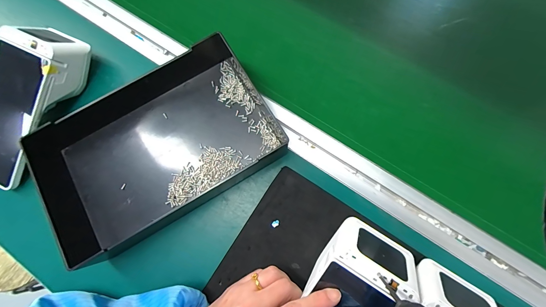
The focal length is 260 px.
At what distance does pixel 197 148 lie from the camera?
326mm

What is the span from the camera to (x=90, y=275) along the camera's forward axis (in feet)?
1.346

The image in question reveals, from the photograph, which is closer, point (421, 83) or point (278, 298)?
point (278, 298)

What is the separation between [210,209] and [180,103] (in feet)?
0.463

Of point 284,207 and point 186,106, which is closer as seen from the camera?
point 284,207

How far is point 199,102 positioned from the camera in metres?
0.337

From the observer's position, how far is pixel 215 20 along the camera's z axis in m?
0.378

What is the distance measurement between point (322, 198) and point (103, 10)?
43.8 centimetres

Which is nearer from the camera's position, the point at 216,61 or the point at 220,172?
the point at 220,172

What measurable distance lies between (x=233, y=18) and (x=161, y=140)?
208 millimetres

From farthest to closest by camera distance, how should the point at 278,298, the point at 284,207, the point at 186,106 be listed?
the point at 186,106 → the point at 284,207 → the point at 278,298

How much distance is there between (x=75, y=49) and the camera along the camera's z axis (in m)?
0.325

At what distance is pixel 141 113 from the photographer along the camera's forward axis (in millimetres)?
344

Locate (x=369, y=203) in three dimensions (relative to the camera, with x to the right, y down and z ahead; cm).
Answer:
(11.3, 5.8, 30.6)

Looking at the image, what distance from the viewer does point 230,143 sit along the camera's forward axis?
0.327 meters

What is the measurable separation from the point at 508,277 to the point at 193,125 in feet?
1.338

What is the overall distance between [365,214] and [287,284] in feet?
0.394

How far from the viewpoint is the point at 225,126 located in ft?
1.083

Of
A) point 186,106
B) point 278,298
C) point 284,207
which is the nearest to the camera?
point 278,298

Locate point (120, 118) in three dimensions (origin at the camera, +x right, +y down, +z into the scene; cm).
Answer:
(-19.8, -4.6, 34.0)

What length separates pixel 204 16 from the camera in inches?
14.91

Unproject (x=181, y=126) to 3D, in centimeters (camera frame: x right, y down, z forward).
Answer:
(-11.6, -3.4, 33.2)

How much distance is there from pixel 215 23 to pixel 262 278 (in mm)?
339
